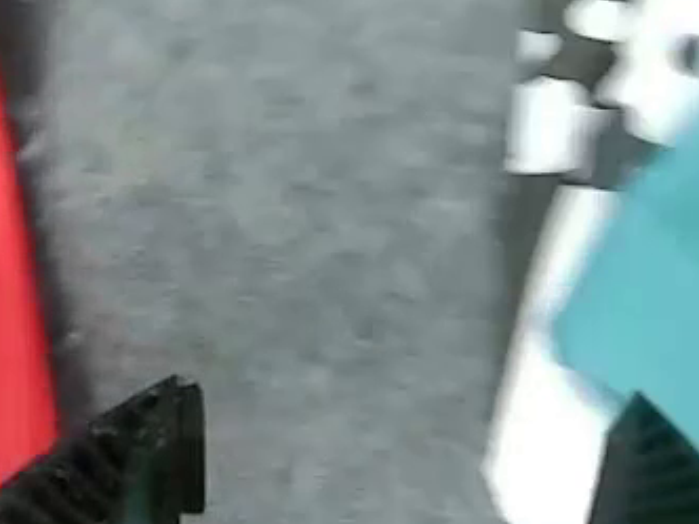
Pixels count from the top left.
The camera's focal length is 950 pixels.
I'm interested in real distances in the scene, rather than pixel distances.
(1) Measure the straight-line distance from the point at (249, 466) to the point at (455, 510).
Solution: ~0.057 m
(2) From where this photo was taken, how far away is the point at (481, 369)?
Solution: I'd estimate 0.257 m.
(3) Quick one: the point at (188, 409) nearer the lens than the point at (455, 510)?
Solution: Yes.
